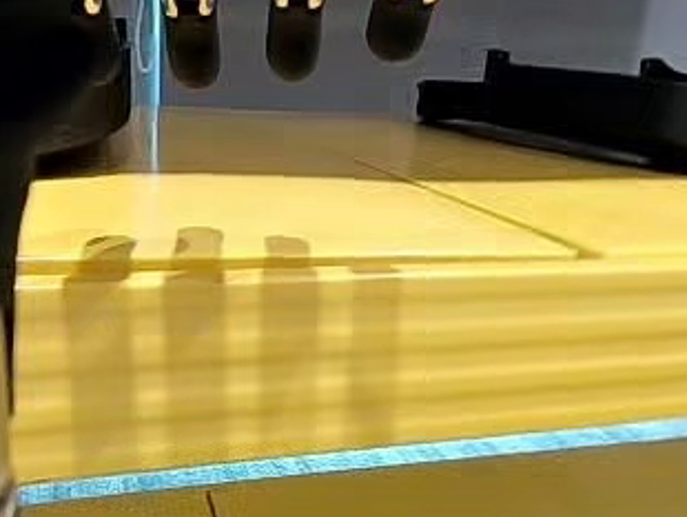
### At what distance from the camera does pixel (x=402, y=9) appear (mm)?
172 mm.

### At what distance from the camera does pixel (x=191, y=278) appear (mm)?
105 mm.

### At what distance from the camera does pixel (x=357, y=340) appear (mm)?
118 mm.

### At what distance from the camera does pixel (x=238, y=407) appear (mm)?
113 mm.

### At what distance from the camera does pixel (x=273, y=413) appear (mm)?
115 mm.

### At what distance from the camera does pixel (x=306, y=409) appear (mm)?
118 mm.

